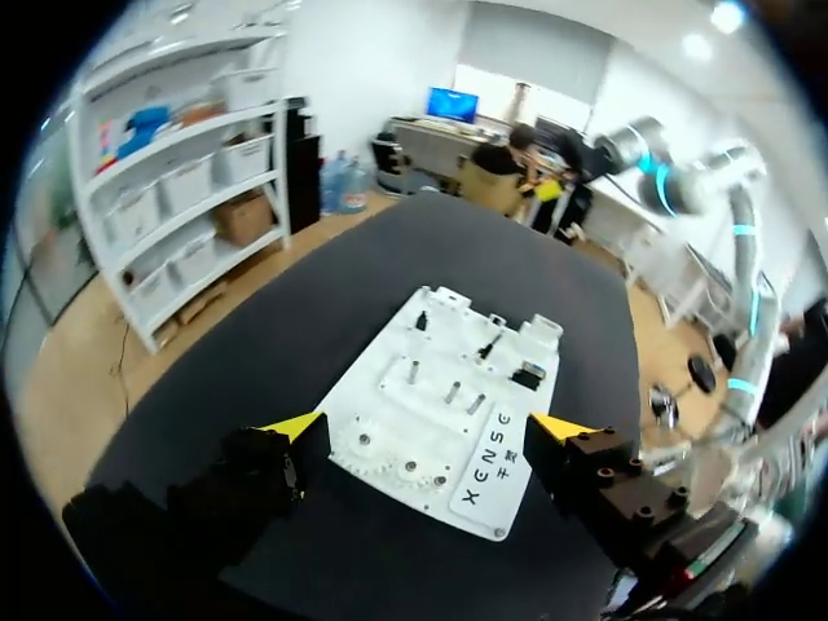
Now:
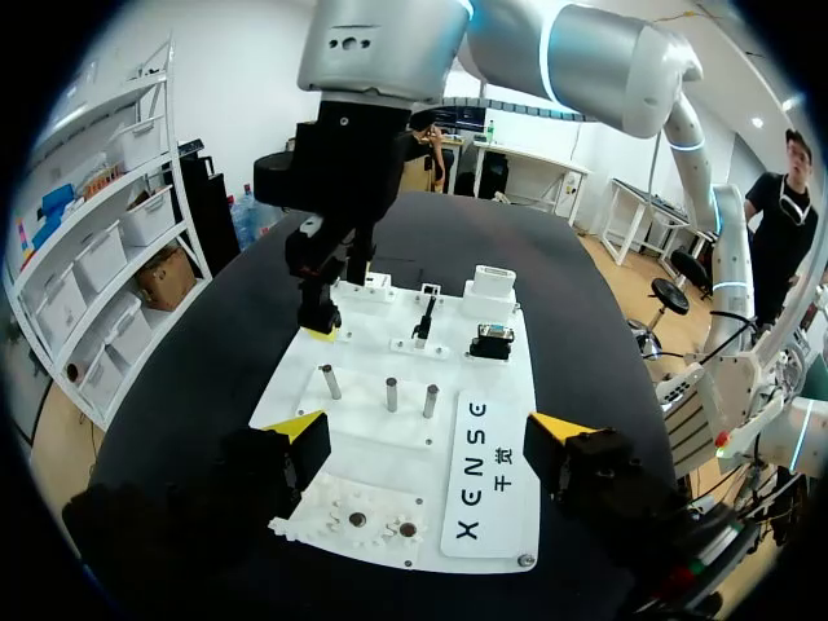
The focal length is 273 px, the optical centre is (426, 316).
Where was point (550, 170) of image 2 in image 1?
[630, 216]
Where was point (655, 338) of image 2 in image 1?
[675, 408]
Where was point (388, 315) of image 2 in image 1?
[461, 331]
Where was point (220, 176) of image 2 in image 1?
[317, 138]
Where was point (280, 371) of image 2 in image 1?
[369, 350]
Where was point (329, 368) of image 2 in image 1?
[417, 362]
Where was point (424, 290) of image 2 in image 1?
[493, 320]
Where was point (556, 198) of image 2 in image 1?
[629, 246]
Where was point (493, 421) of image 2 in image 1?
[512, 429]
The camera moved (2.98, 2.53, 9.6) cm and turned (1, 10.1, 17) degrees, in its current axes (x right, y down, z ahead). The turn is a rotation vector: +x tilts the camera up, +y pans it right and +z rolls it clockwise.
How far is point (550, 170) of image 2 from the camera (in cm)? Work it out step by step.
In image 1: (630, 216)
Lens distortion: too large to triangulate
Depth ≈ 235.9 cm
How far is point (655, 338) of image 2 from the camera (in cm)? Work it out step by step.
In image 1: (675, 408)
Lens distortion: too large to triangulate
Depth ≈ 139.1 cm
